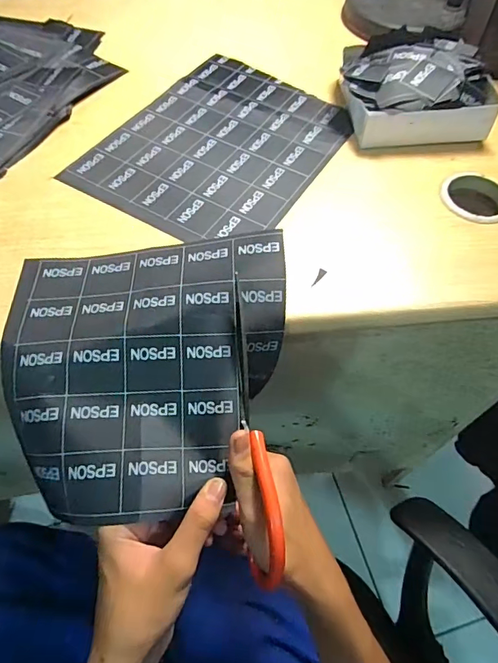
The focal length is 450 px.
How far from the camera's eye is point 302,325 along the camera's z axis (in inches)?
13.69

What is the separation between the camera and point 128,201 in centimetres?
40.9

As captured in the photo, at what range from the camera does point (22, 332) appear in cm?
33.3

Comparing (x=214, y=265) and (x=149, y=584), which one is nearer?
(x=149, y=584)

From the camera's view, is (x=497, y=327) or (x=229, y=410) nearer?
(x=229, y=410)

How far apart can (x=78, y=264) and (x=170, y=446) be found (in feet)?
0.56

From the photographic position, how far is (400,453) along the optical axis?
77.1 cm

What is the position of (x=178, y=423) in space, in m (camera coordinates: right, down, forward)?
(-0.050, 0.065, 0.318)

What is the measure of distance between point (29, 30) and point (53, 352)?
48.4cm

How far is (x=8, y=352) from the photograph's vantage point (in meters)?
0.33

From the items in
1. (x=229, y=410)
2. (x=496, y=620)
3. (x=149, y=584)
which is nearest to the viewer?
(x=149, y=584)

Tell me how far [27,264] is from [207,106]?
264 millimetres

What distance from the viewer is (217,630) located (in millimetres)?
427

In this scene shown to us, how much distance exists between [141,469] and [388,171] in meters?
0.35

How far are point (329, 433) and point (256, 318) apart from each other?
0.41 meters

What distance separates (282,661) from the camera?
15.87 inches

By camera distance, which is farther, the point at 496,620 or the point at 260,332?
the point at 496,620

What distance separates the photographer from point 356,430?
67.7 centimetres

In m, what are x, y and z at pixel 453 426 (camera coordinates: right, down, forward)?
(0.304, 0.142, 0.666)

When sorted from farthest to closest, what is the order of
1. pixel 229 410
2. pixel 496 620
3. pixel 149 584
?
1. pixel 496 620
2. pixel 229 410
3. pixel 149 584

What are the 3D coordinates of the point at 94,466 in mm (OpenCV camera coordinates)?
(-103, 90, 298)

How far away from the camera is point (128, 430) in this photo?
1.018ft

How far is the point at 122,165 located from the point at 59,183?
0.202ft
